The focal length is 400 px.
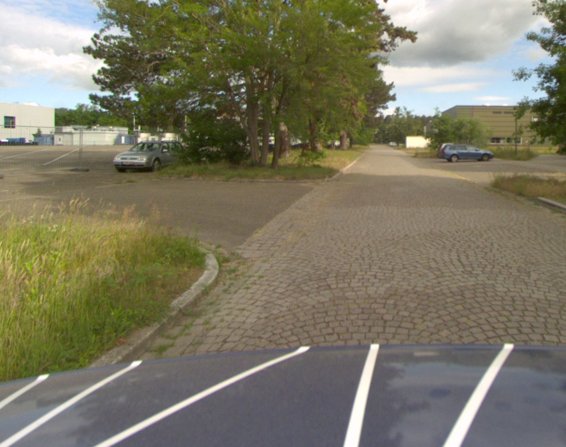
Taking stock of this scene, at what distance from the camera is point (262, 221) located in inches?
345

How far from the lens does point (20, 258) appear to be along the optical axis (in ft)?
17.6

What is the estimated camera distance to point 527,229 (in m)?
6.94

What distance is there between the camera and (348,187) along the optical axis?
47.0 ft

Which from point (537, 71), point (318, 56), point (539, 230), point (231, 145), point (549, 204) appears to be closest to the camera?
point (539, 230)

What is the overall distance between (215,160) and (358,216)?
1340cm

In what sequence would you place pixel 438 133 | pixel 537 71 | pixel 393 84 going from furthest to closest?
1. pixel 393 84
2. pixel 438 133
3. pixel 537 71

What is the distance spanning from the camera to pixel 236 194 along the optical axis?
13024mm

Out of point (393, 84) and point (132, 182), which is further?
point (393, 84)

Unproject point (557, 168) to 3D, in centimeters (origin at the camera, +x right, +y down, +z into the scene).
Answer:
(1644, -298, 2070)

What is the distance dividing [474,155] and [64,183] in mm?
27018

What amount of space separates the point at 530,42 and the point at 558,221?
24.8ft

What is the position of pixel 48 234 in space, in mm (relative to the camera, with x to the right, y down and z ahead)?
(-2885, 54, 6075)

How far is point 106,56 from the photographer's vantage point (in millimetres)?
22956

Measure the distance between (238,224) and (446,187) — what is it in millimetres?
8500

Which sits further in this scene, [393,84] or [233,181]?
[393,84]

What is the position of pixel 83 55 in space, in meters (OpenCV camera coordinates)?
(-10.22, -9.01, 22.69)

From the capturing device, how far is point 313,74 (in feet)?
49.2

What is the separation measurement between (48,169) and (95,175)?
512cm

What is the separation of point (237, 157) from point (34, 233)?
13.7 m

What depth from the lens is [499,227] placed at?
7.19 m

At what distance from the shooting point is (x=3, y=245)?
518 centimetres

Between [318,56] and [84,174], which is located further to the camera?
[84,174]
